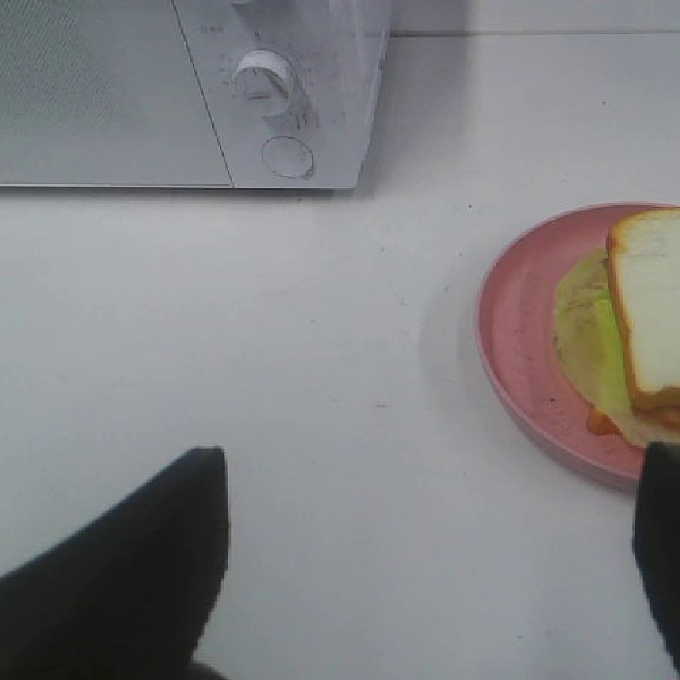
If the robot turned its wrist camera as little as possible so that the microwave near [106, 92] just slipped out of view, would it turn right or left? Format: JSON
Answer: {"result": "right"}
Which border of the image, left or right, is farther from the pink plate near [514, 332]? Format: JSON
Answer: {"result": "left"}
If the centre marker had to be moved to sit on the microwave near [106, 92], should the marker go right or left? Format: JSON
Answer: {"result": "left"}
From the camera's view, which side of the round button near [285, 155], right or left, is farther from the gripper? Format: JSON
Answer: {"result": "left"}
